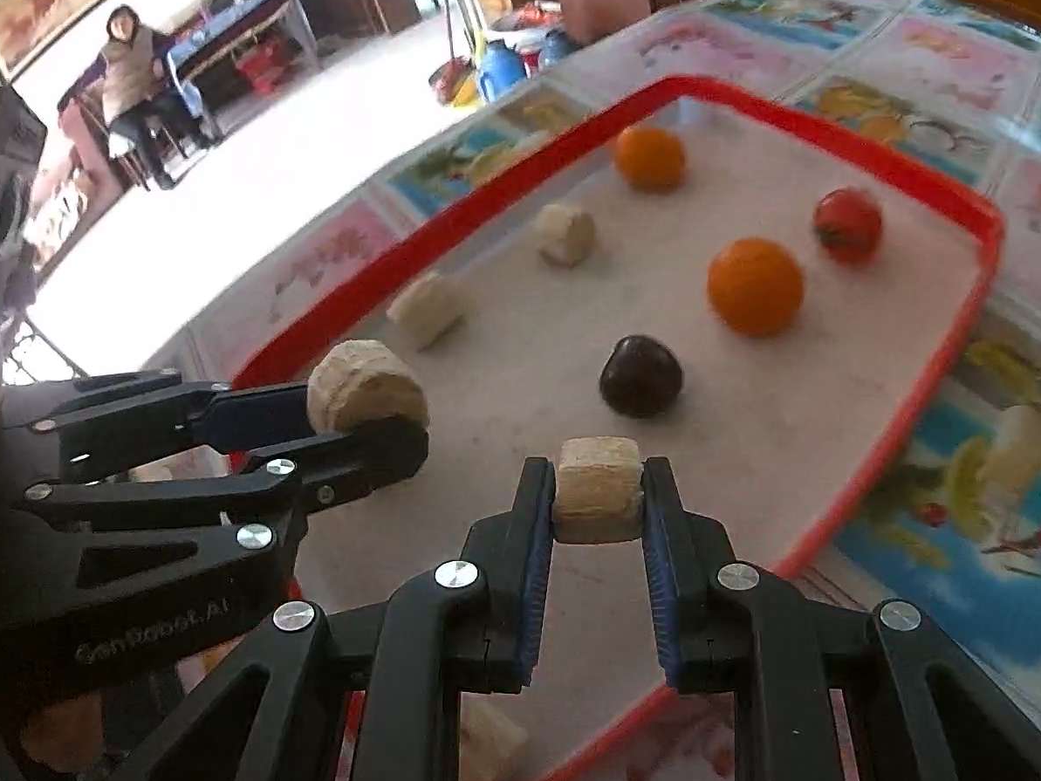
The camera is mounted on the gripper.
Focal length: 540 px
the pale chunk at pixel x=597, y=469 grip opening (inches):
0.7
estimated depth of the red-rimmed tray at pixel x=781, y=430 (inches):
6.7
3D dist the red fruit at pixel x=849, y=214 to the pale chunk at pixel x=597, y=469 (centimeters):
14.9
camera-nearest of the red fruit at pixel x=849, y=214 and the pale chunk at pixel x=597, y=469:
pale chunk
